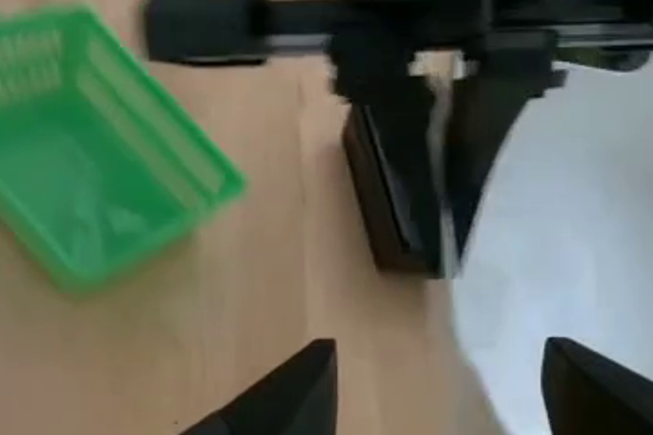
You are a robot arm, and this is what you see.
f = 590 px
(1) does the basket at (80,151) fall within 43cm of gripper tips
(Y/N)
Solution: Y
